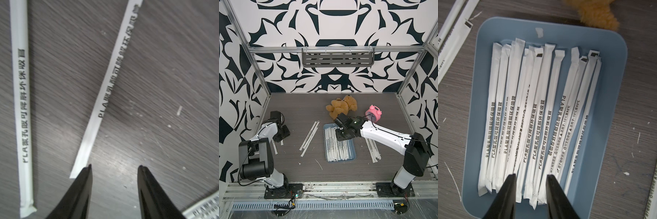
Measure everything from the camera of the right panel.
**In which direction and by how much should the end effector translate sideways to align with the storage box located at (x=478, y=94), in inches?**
left 3.3

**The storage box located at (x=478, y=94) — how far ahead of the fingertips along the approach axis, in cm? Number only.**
10.5

